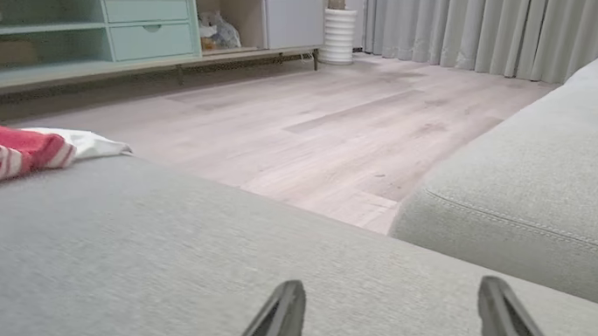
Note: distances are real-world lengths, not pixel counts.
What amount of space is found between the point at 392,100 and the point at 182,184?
2.13 m

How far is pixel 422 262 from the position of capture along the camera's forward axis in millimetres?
293

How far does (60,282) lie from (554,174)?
490mm

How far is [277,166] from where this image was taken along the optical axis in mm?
1515

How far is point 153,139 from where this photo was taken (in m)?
1.76

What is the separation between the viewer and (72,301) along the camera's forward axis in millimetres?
246

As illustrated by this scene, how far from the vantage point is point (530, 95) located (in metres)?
2.69

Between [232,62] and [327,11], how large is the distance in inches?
29.29

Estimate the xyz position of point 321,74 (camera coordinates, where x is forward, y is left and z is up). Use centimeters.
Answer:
(303.6, -15.9, 60.1)

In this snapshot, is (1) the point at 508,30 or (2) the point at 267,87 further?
(1) the point at 508,30

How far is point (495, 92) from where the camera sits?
2710 mm

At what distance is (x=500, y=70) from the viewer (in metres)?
3.32

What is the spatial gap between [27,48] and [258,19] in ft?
3.77

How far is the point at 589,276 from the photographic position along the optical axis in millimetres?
373

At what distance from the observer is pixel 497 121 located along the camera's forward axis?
206.3 centimetres

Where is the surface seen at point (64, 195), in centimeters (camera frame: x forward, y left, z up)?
(39.5, 18.9, -2.5)

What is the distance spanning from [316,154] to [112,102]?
1.13 m

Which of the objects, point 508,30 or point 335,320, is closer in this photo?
point 335,320

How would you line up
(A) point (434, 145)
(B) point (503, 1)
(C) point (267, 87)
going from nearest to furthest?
(A) point (434, 145) < (C) point (267, 87) < (B) point (503, 1)

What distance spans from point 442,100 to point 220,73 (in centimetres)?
136.6

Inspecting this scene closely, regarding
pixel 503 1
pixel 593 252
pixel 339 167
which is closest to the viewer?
pixel 593 252

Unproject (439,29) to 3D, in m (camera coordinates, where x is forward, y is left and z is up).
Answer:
(3.587, -1.126, 1.111)

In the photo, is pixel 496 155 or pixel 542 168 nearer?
pixel 542 168
